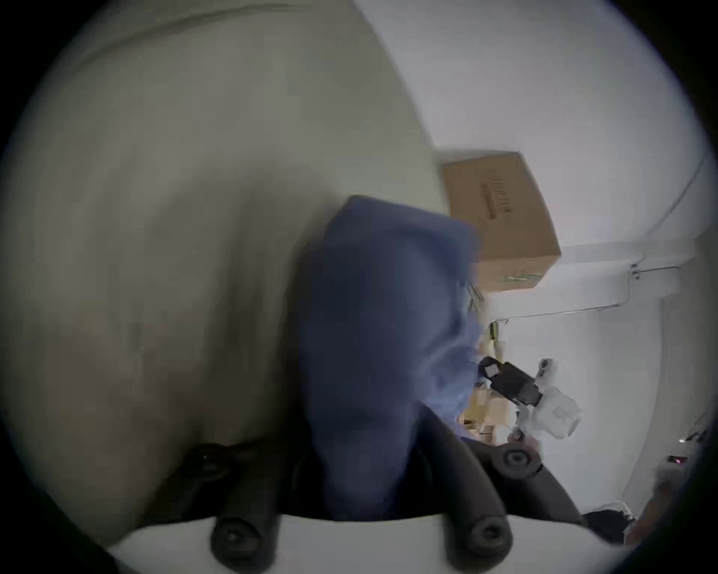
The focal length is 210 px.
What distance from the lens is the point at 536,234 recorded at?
690 mm

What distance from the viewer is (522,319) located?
277.1cm

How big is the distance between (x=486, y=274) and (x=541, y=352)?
2982 millimetres

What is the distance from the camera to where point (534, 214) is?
707 mm

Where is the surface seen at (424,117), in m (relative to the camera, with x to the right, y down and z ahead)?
(0.286, -0.747, 0.709)

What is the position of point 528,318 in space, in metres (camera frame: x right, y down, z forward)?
(2.749, 0.501, 2.727)

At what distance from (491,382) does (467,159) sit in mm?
1113

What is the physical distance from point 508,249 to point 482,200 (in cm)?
28.2

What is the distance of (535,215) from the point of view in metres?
0.705

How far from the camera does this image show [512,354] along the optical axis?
271.2cm

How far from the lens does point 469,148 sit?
83.3 cm

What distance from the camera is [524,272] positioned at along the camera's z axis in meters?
0.806

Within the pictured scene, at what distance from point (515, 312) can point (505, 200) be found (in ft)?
8.759

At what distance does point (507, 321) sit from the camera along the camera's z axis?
289.9cm

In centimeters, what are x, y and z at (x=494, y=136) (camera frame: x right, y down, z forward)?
(65.6, -73.5, 72.1)

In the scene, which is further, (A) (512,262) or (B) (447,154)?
(B) (447,154)

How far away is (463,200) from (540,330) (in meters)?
3.134

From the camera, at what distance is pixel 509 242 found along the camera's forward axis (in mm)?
749

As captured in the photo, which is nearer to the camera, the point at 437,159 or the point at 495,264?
the point at 495,264

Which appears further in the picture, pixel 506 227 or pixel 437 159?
pixel 437 159

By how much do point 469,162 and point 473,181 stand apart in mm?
145
